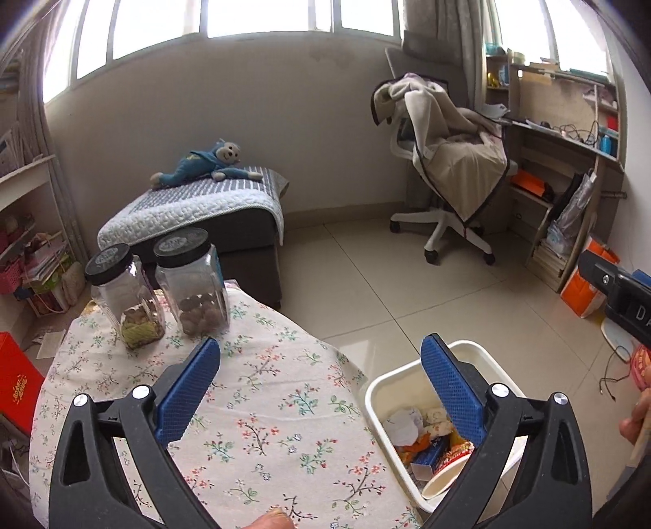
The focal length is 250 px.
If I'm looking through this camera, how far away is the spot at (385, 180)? around 133.9cm
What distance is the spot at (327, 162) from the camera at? around 120.0cm
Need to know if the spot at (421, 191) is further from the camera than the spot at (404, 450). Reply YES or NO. YES
